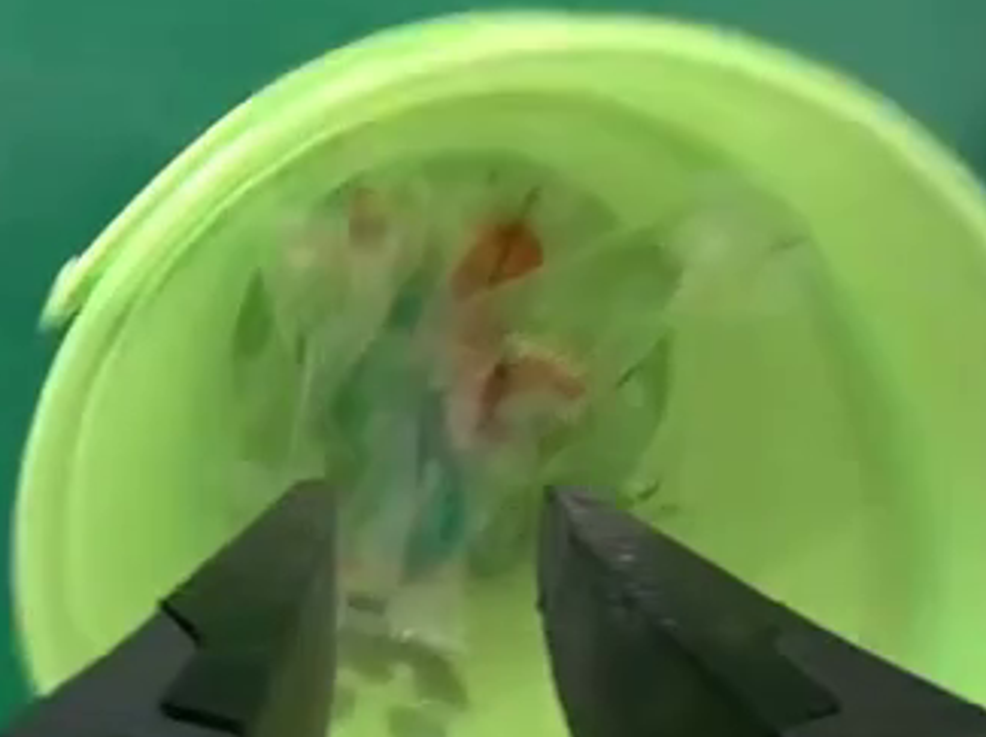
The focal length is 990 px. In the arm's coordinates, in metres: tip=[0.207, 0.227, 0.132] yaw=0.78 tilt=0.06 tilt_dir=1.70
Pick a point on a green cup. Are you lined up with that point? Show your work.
Green cup: at (863, 450)
Where the gripper would land: (394, 291)
Error right in the picture ≈ 0.079 m
Error up in the picture ≈ -0.015 m
Picture right, in the arm's axes = (cos(yaw), sin(yaw)) = (cos(0.78), sin(0.78)) = (0.711, 0.703)
Picture up, in the arm's axes = (-sin(yaw), cos(yaw)) = (-0.703, 0.711)
Move = error right · picture right + error up · picture up = 0.079 · (0.711, 0.703) + (-0.015) · (-0.703, 0.711) = (0.067, 0.045) m
New position = tip + move = (0.207, 0.227) + (0.067, 0.045) = (0.274, 0.272) m
Distance to move = √(0.067² + 0.045²) = 0.081 m
Lined up (within 0.02 m)? 0.081 ≥ 0.02, so no
